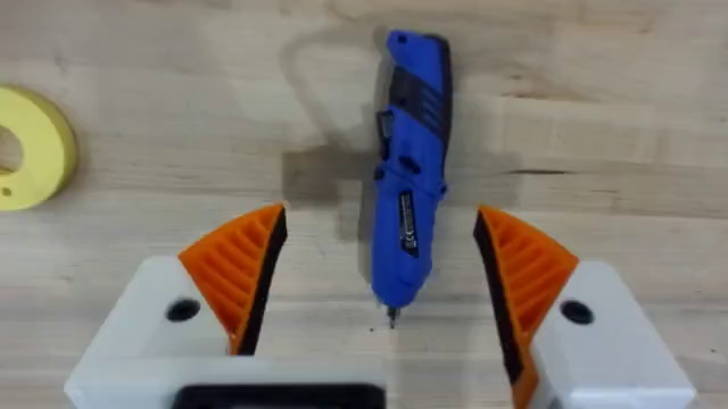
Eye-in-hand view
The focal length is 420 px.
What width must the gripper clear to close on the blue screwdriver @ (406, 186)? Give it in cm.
Maybe 5 centimetres.
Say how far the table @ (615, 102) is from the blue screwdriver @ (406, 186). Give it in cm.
roughly 19 centimetres
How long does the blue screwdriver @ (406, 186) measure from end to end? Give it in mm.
It's about 196 millimetres long.
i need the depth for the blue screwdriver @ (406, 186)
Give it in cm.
Maybe 29 centimetres.
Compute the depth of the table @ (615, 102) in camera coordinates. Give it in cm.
Around 33 centimetres.
